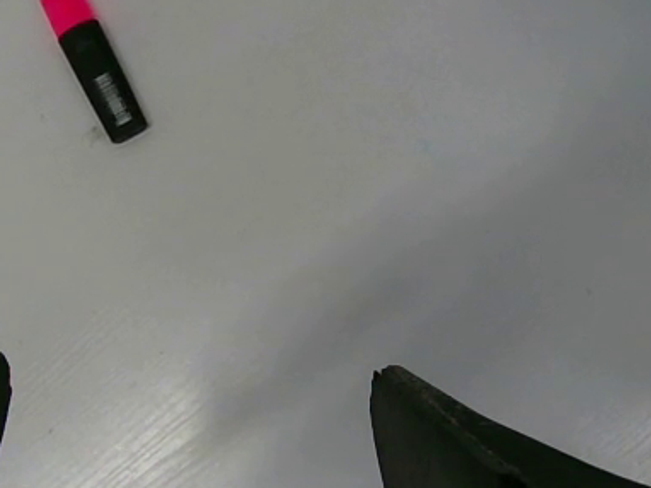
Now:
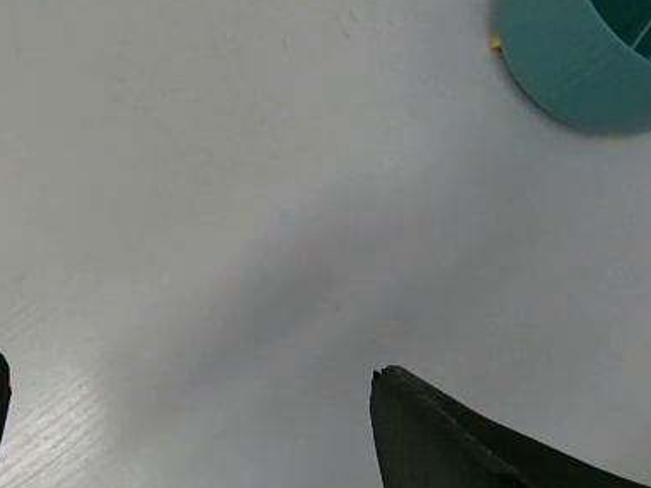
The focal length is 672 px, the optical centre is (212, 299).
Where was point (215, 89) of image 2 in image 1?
[347, 28]
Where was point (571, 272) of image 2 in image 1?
out of view
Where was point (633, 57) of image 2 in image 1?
out of view
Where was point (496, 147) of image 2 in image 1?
out of view
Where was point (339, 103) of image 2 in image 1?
[476, 27]
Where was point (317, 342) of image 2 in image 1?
[470, 269]
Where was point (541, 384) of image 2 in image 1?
out of view
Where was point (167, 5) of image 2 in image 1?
out of view
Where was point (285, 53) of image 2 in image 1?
out of view
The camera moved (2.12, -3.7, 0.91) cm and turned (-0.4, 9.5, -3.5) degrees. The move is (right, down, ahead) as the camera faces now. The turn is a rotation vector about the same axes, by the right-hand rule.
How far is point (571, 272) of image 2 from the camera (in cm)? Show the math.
In image 1: out of view, so can't triangulate
Depth by eye ≈ 39.9 cm
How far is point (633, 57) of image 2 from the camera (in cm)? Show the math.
In image 1: out of view, so can't triangulate
Depth by eye ≈ 31.5 cm
